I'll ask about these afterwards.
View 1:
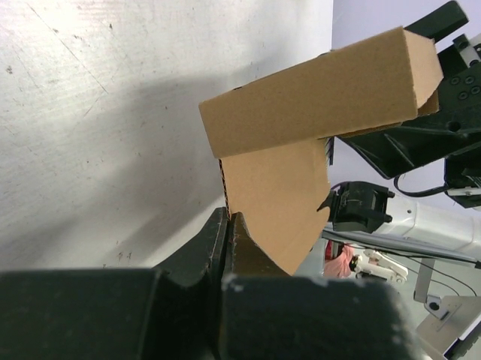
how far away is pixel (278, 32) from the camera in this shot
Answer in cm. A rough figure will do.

37

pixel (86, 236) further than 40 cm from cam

no

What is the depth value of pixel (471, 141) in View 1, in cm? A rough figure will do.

22

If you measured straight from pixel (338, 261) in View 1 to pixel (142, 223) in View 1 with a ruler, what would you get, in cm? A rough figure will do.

143

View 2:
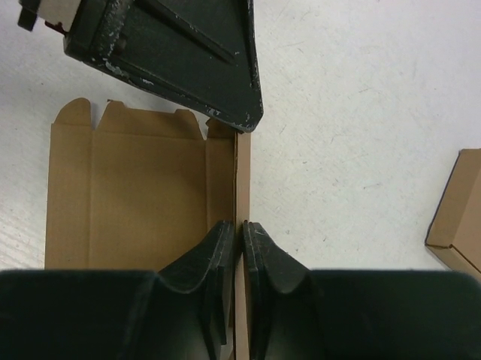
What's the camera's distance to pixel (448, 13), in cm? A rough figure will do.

36

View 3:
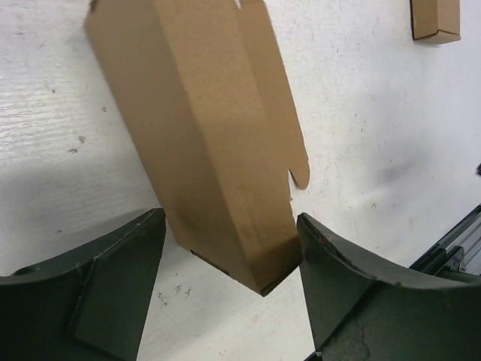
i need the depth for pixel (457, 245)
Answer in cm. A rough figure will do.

50

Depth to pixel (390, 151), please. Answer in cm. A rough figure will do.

34

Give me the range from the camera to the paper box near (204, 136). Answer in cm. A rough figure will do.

10

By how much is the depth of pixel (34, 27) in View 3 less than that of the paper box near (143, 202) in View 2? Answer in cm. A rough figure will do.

8

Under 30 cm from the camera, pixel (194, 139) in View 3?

yes

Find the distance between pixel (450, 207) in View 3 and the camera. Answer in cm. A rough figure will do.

47

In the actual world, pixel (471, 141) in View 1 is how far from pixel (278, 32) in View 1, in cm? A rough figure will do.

25

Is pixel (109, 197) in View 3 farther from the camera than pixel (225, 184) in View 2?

no

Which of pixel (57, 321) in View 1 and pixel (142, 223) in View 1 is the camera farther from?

pixel (142, 223) in View 1

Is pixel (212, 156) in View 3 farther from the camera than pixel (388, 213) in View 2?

no

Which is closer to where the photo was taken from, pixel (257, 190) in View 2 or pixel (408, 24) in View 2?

pixel (257, 190) in View 2

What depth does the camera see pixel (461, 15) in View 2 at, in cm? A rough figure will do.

37

